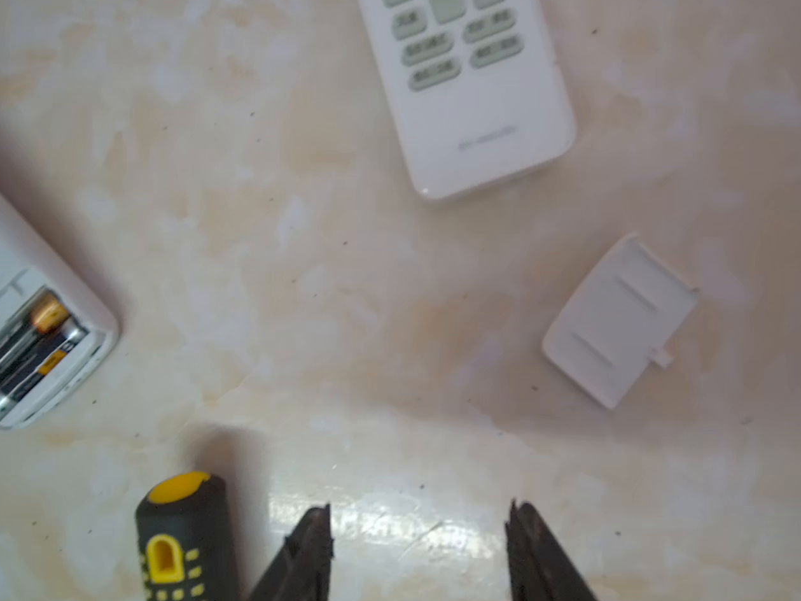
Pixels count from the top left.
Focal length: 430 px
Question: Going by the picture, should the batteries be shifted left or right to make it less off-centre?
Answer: right

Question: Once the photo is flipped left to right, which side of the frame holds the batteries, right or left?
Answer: right

